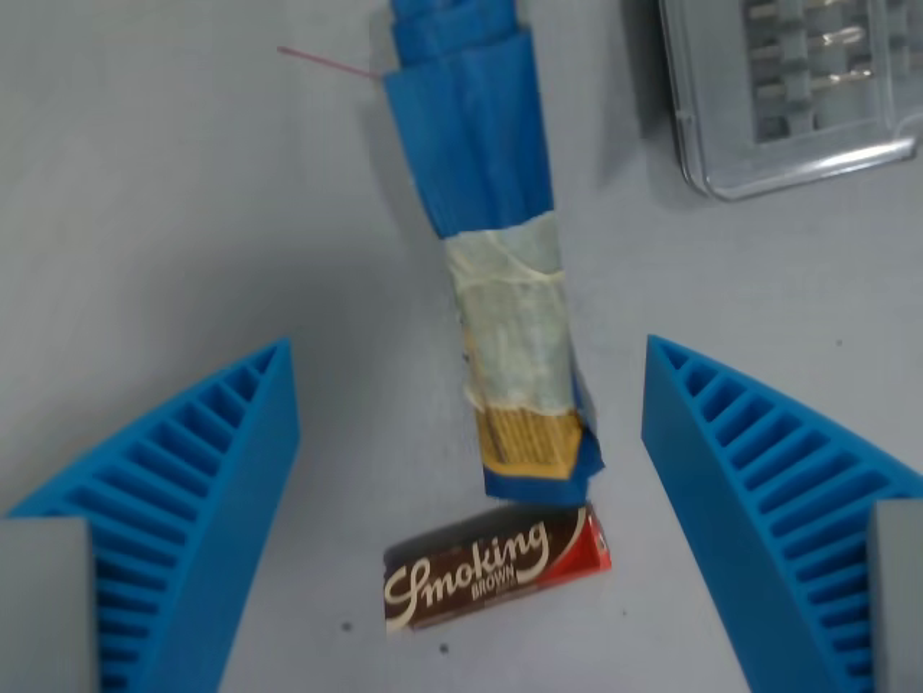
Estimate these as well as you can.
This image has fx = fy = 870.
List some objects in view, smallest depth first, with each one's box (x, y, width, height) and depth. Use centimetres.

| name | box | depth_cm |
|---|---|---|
| clear plastic case | [661, 0, 262, 201] | 22.6 |
| brown rolling paper pack | [384, 505, 227, 127] | 28.6 |

